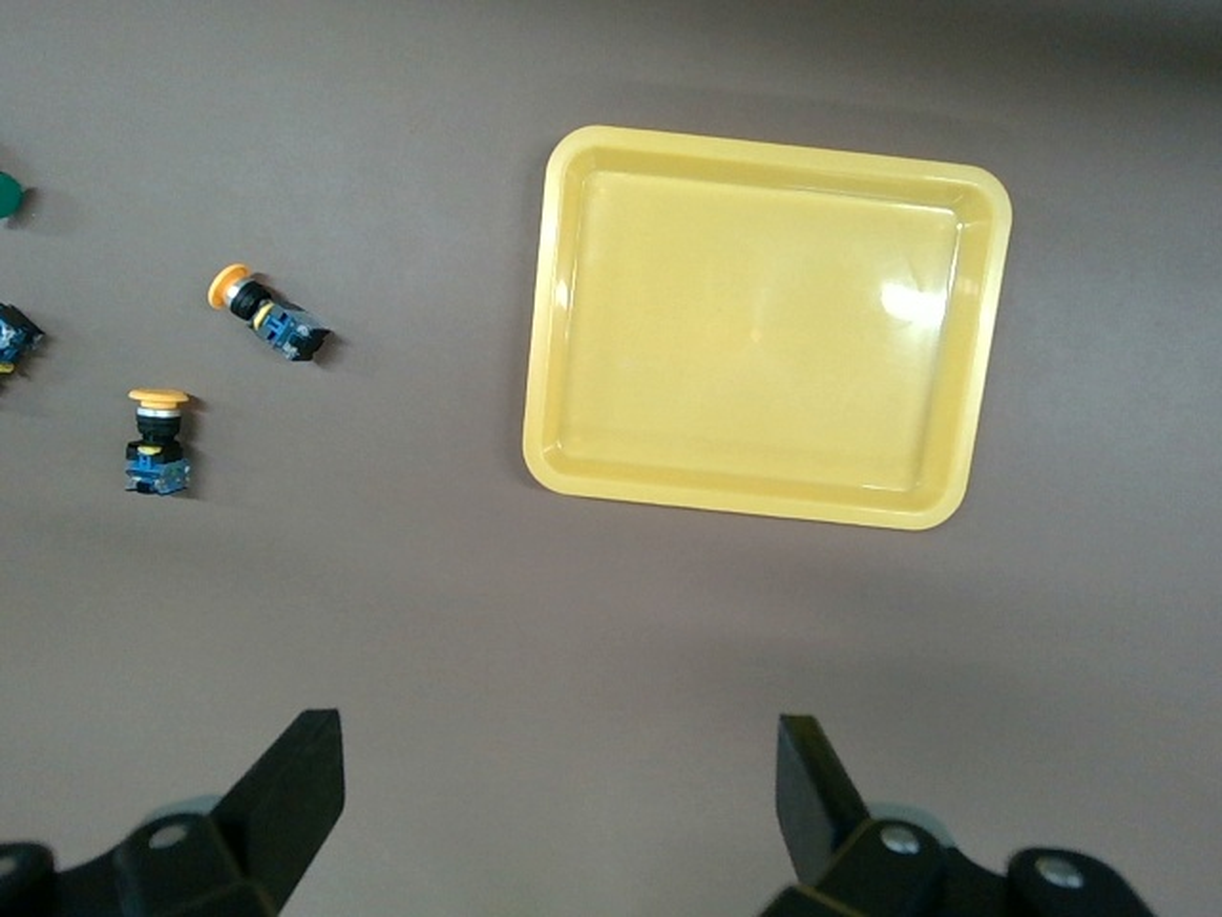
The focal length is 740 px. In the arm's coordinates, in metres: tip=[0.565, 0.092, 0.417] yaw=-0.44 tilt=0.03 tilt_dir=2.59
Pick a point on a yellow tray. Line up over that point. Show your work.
Yellow tray: at (764, 323)
Where the gripper would land: (612, 481)
Gap right in the image ~ 0.116 m
Gap up in the image ~ 0.118 m
Image right, in the arm's axes = (cos(yaw), sin(yaw)) = (cos(-0.44), sin(-0.44)) = (0.905, -0.426)
Image up, in the arm's axes = (-sin(yaw), cos(yaw)) = (0.426, 0.905)
Move = gap right * image right + gap up * image up = 0.116 * (0.905, -0.426) + 0.118 * (0.426, 0.905) = (0.155, 0.057) m
Goal = tip + move = (0.565, 0.092) + (0.155, 0.057) = (0.720, 0.149) m
Distance to move = sqrt(0.155**2 + 0.057**2) = 0.165 m
Lined up already (within 0.02 m)? 0.165 >= 0.02, so no
